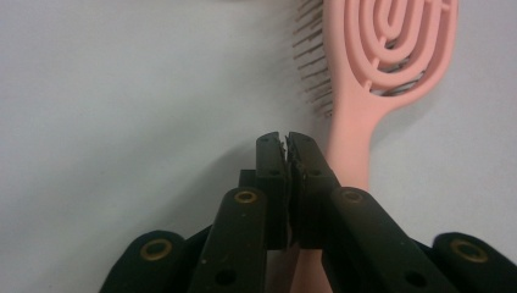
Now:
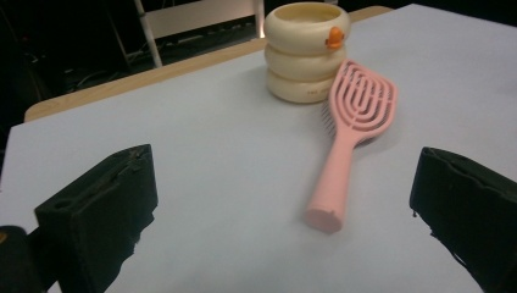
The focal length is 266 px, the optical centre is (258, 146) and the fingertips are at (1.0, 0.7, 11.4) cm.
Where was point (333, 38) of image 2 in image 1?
out of view
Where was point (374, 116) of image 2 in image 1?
[416, 51]
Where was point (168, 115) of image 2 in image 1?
out of view
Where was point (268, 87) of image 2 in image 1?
out of view
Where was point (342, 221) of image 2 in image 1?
out of view
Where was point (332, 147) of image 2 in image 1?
[330, 146]
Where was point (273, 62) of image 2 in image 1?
out of view
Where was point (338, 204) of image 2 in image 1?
out of view
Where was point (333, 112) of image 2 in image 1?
[334, 48]
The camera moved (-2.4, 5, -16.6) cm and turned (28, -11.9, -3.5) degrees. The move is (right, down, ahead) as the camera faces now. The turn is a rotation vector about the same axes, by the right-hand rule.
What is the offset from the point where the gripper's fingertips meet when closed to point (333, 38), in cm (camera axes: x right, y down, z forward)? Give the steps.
Same point in image 1: out of view, so can't triangulate
Depth ≈ 28.1 cm
Right of the camera = (x − centre x) × depth ÷ focal length = (333 − 258) × 28.1 ÷ 266 = 7.9 cm
Down from the camera = (y − centre y) × depth ÷ focal length = (38 − 146) × 28.1 ÷ 266 = -11.4 cm
From the fingertips = (right, down, depth) − fingertips = (7.9, -11.4, 28.1) − (1.0, 0.7, 11.4) = (6.9, -12.1, 16.7) cm
Between the fingers? no
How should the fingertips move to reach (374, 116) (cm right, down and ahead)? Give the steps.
Same point in image 1: (416, 51)
Lens distortion: small
Without the rotation = (416, 51) rotated by (-28, 11.9, 3.5) degrees = (495, 194)
Parallax in x = 495 − 374 = 121 px
Pixels from centre = 495 − 258 = 237 px
Depth = (focal length × move right − pixels from centre × move ahead) ÷ parallax = (266 × (-2.4) − 237 × (-16.6)) ÷ 121 = (-638.4 − (-3934.2)) ÷ 121 = 3295.8 ÷ 121 = 27.2 cm
Right of the camera = (x − centre x) × depth ÷ focal length = (374 − 258) × 27.2 ÷ 266 = 11.9 cm
Down from the camera = (y − centre y) × depth ÷ focal length = (116 − 146) × 27.2 ÷ 266 = -3.1 cm
From the fingertips = (right, down, depth) − fingertips = (11.9, -3.1, 27.2) − (1.0, 0.7, 11.4) = (10.9, -3.8, 15.8) cm
Between the fingers? no
